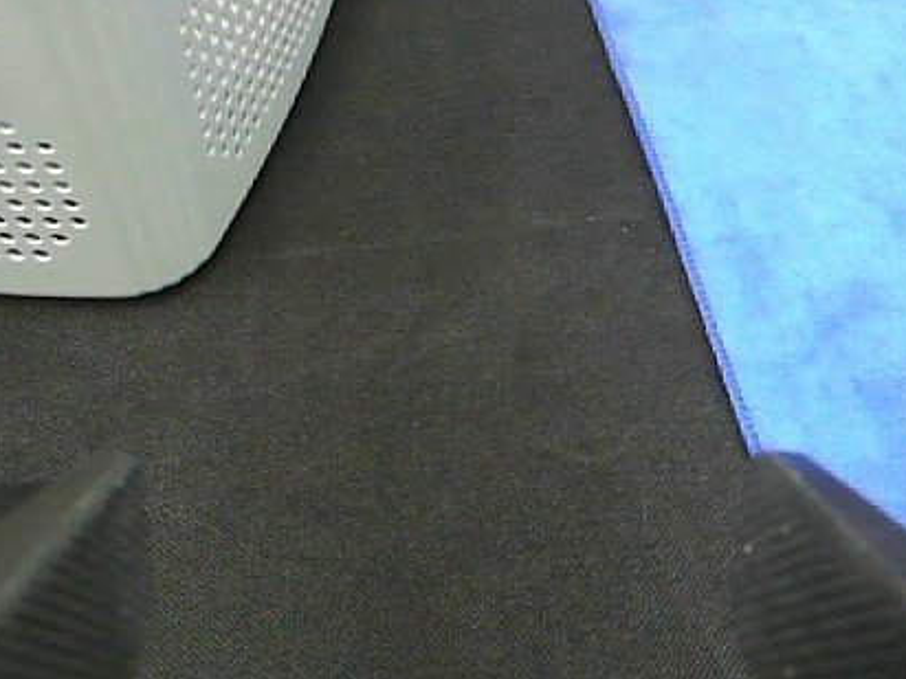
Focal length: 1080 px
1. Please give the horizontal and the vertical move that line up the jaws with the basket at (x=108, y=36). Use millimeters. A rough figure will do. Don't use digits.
One hundred two millimetres left and twelve millimetres up
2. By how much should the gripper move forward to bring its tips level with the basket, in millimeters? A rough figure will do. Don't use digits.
Two hundred forty-eight millimetres
